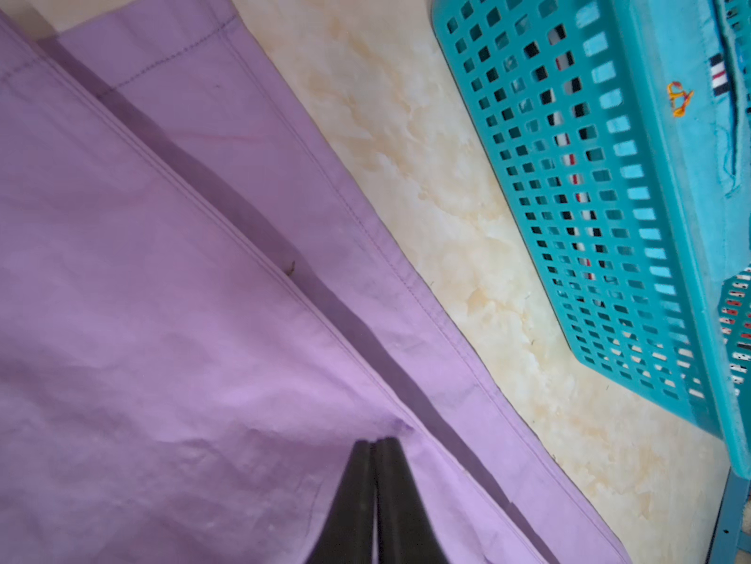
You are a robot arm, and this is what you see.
fingertips to the puckered lilac cloth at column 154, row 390	left: 8 cm, up: 0 cm and forward: 2 cm
